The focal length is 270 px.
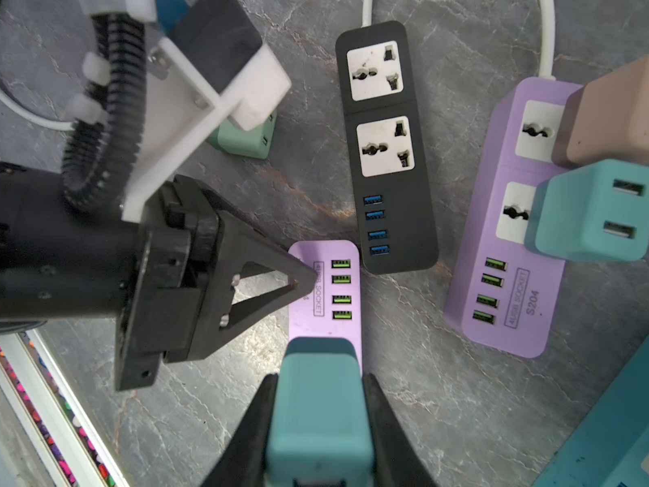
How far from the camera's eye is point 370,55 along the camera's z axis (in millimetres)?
185

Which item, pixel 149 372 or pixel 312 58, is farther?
pixel 312 58

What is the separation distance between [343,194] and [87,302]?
0.164 meters

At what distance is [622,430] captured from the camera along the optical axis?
0.171 meters

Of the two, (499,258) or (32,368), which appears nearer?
(499,258)

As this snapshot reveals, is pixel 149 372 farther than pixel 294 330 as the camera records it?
No

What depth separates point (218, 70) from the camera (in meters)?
0.102

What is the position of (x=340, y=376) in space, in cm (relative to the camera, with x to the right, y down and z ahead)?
(0.5, 3.8, 8.5)

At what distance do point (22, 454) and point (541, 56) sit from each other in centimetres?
51.5

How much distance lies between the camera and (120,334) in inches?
4.33

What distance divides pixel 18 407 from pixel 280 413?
0.332m

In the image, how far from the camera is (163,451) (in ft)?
0.742

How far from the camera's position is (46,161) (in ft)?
0.813

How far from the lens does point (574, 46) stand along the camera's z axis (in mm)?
199

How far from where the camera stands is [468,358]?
0.202 meters

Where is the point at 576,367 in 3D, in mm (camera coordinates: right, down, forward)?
(171, 78, 194)

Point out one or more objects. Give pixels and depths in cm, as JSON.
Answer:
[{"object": "black socket strip", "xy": [387, 147], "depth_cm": 18.5}, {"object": "purple socket strip", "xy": [324, 290], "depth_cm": 18.4}, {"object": "teal strip", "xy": [639, 401], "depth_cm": 17.2}, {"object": "teal plug", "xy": [319, 421], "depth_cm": 7.0}]

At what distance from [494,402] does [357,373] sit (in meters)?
0.169
